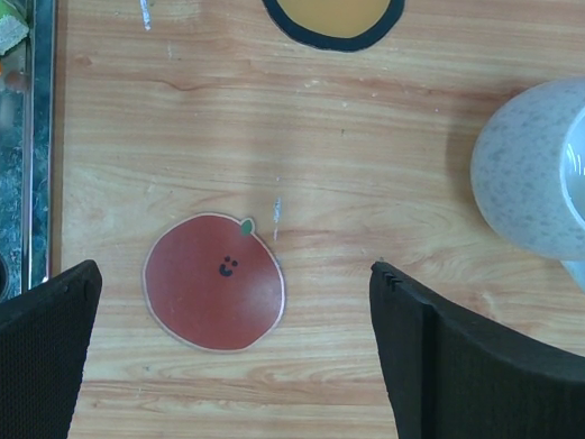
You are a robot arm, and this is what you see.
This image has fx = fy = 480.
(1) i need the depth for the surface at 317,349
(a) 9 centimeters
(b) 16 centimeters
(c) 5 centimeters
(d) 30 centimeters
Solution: (d) 30 centimeters
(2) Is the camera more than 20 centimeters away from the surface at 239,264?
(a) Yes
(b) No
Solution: (a) Yes
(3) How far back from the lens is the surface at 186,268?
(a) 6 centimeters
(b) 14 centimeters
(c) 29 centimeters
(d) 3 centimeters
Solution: (c) 29 centimeters
